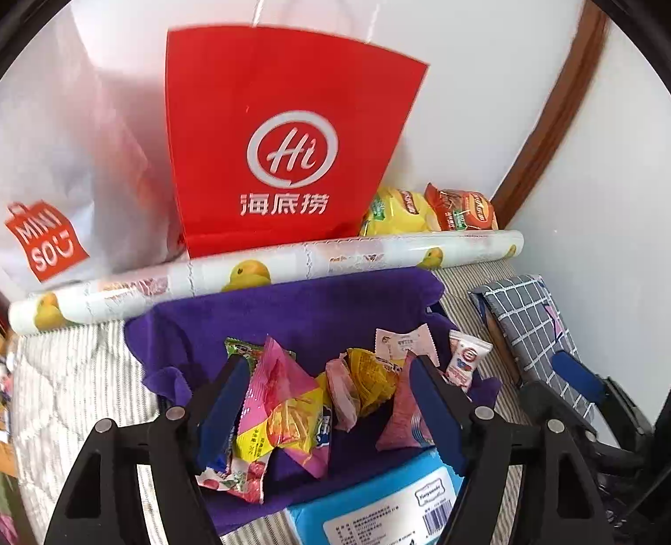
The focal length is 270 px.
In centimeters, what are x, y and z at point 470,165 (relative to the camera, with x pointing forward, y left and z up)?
(49.6, -28.8, 23.3)

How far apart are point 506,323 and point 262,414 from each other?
1.122 feet

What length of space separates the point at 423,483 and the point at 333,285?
22.3 centimetres

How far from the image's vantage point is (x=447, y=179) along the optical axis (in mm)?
511

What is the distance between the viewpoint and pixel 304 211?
29.6 cm

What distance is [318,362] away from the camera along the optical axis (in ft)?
0.885

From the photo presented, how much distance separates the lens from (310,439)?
6.65 inches

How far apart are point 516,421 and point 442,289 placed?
0.226m

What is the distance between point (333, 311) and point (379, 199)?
188mm

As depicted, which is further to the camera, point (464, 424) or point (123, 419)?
point (123, 419)

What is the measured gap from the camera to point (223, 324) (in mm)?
256

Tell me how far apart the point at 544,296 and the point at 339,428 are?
1.537 feet

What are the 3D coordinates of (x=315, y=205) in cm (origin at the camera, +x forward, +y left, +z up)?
(29.4, 2.2, 7.4)

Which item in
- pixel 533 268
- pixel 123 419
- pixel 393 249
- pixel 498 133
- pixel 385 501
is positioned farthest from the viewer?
pixel 533 268

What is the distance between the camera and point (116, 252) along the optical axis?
205mm

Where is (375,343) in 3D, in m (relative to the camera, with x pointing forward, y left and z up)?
(0.287, -0.044, -0.077)

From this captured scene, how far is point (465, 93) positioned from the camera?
35.2 centimetres

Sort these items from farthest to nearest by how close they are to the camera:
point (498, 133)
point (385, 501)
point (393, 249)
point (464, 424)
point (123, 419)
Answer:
point (498, 133) → point (393, 249) → point (123, 419) → point (385, 501) → point (464, 424)

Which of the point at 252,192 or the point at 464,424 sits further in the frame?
the point at 252,192

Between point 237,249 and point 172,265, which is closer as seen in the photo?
point 172,265

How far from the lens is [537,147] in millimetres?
454

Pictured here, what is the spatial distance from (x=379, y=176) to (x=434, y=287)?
6.08 inches

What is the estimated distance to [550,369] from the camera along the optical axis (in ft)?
1.040
